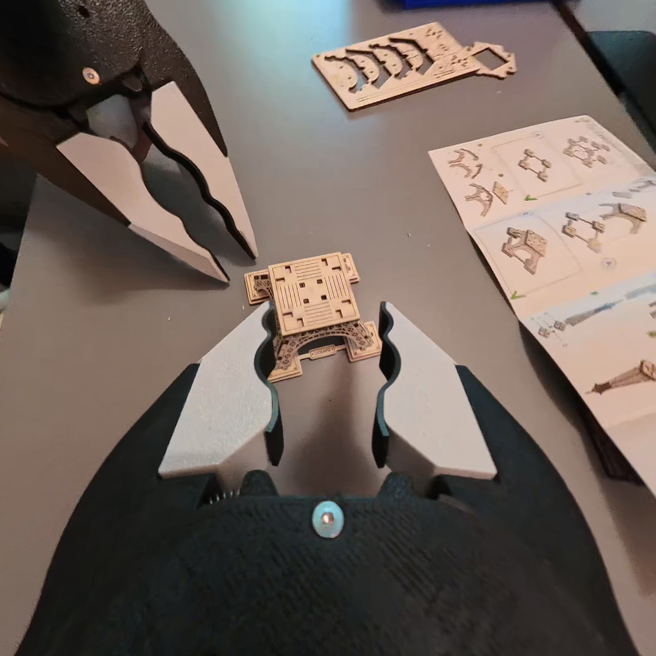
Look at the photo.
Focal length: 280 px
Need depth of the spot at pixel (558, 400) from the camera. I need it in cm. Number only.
19.3

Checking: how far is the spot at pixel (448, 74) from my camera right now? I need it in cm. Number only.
29.7

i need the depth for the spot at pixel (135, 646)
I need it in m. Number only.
0.037

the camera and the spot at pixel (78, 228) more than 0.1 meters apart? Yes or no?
Yes.

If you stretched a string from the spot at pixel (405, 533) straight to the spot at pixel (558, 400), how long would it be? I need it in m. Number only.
0.208

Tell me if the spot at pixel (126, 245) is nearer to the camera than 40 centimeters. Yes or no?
Yes.

